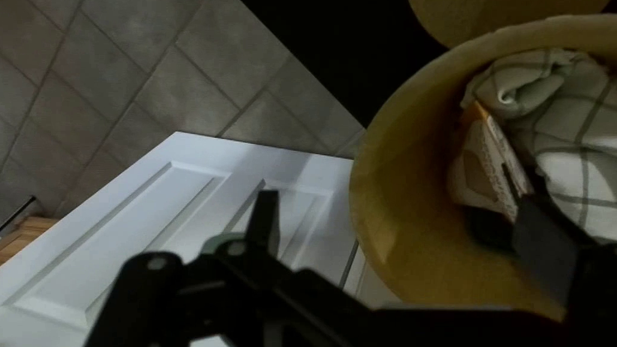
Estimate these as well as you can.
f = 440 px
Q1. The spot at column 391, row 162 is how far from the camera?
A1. 15 inches

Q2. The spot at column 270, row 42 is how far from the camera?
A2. 50 inches

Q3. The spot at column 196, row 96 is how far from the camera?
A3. 57 inches

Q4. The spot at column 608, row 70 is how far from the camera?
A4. 13 inches

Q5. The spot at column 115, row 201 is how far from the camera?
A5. 49 inches

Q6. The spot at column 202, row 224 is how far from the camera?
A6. 45 inches

